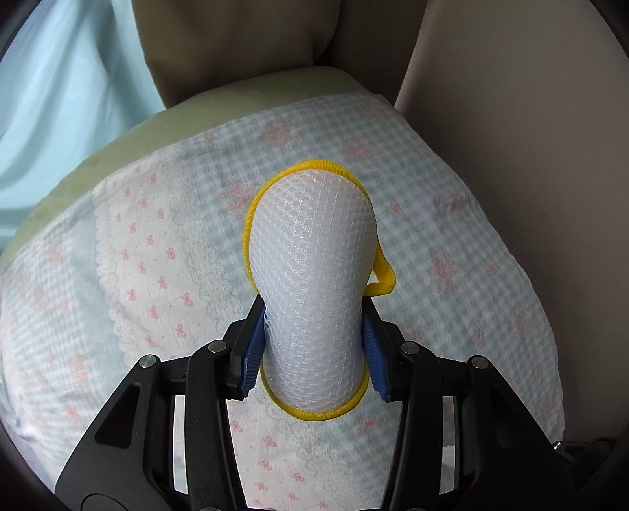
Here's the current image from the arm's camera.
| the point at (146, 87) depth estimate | 42.0 centimetres |
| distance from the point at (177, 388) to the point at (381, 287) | 10.5 centimetres |
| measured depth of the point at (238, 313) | 23.8 centimetres |
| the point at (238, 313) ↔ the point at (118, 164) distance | 32.4 centimetres |
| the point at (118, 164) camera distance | 29.1 centimetres |
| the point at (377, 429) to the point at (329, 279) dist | 23.1 centimetres |
